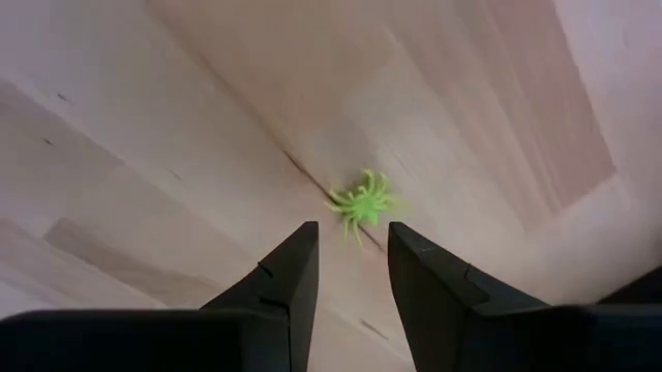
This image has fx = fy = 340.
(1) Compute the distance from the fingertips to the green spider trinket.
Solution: 0.9 inches
